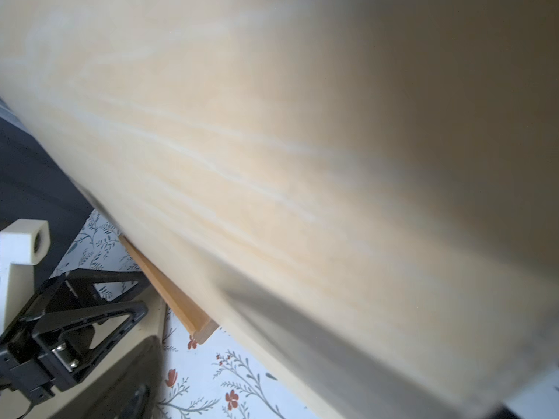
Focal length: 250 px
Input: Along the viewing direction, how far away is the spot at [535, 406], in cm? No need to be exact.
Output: approximately 14 cm
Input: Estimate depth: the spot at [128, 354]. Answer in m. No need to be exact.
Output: approximately 0.08 m
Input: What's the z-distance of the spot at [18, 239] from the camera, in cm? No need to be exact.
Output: approximately 21 cm
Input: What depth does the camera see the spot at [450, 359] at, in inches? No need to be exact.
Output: approximately 2 in
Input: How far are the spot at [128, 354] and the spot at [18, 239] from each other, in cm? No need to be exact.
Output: approximately 21 cm
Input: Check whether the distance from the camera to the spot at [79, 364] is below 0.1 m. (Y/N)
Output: N
